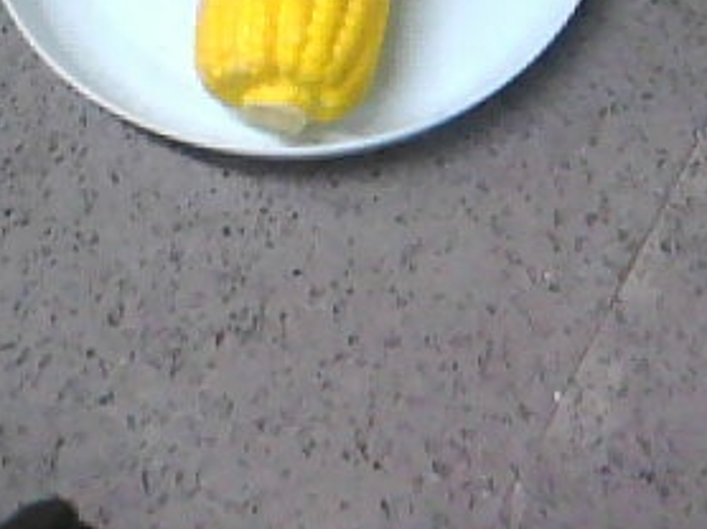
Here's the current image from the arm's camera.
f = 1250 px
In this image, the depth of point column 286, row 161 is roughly 36.6 centimeters.
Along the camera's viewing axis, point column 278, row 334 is 34.4 centimeters out.
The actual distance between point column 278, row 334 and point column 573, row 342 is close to 8.1 centimeters.
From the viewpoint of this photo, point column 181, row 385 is 34.1 centimeters away.
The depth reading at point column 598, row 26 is 37.7 centimeters.
